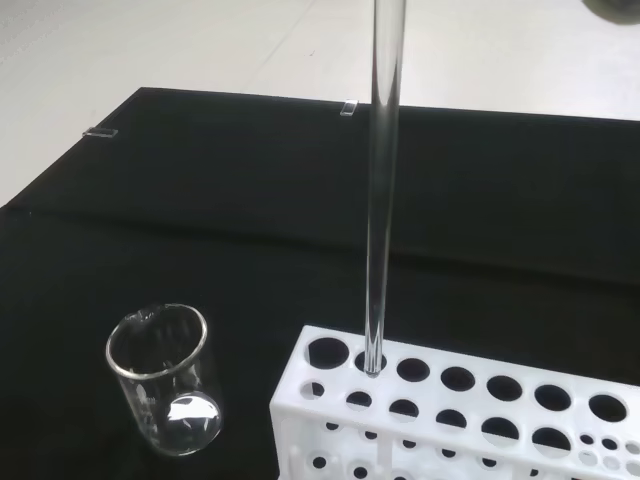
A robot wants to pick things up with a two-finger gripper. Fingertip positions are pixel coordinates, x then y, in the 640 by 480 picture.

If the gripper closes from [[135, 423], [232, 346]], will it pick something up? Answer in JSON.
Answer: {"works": true}

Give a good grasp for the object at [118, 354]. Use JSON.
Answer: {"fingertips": [[100, 388], [226, 341]]}

